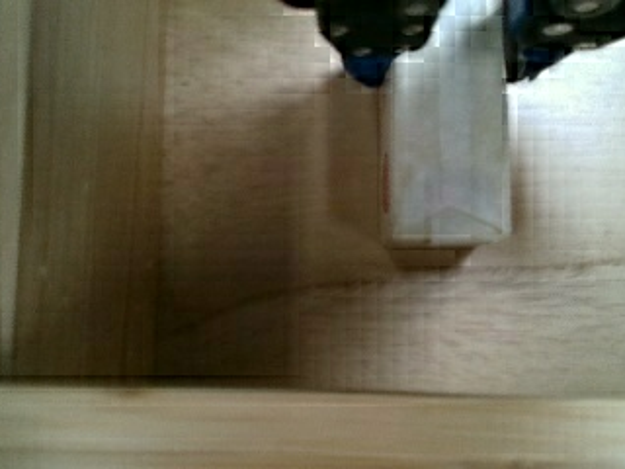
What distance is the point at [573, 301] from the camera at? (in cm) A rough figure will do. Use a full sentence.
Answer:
The z-distance from the camera to the point at [573, 301] is 18 cm.
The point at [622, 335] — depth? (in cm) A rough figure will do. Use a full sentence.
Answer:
From the viewpoint of this photo, the point at [622, 335] is 18 cm away.
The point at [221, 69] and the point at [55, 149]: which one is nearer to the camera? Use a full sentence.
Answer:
Looking at the point at [221, 69] and the point at [55, 149], the camera sits closer to the point at [55, 149].
